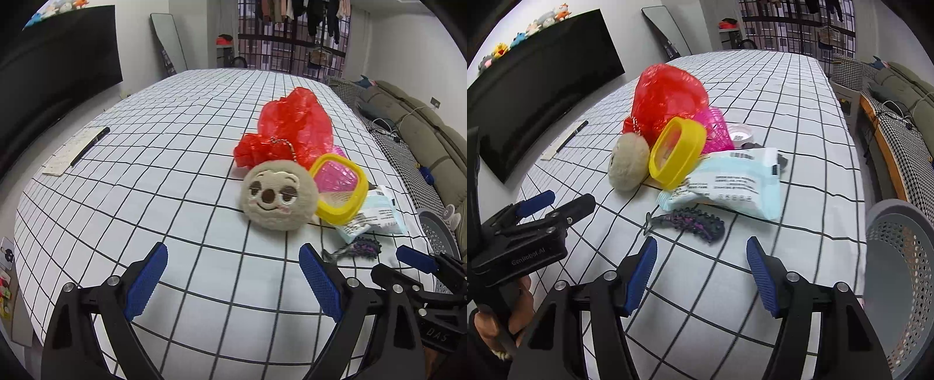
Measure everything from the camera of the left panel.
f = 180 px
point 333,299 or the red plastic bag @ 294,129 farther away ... the red plastic bag @ 294,129
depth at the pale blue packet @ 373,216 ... 14.2 cm
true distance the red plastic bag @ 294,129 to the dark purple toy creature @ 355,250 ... 13.5 cm
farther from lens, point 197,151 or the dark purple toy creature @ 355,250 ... point 197,151
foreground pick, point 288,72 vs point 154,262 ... point 154,262
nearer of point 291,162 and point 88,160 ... point 291,162
